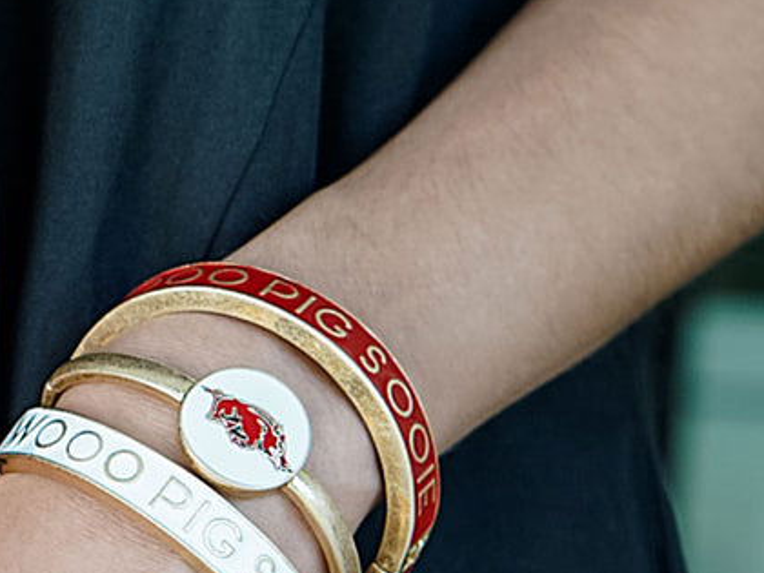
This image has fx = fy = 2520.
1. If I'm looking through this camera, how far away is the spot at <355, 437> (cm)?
around 40.6 cm
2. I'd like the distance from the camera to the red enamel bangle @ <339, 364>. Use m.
around 0.399 m
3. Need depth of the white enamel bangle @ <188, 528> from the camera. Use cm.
around 38.4 cm
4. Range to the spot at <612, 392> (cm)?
around 50.9 cm
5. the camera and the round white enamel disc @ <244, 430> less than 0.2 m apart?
no
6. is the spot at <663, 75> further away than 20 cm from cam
yes
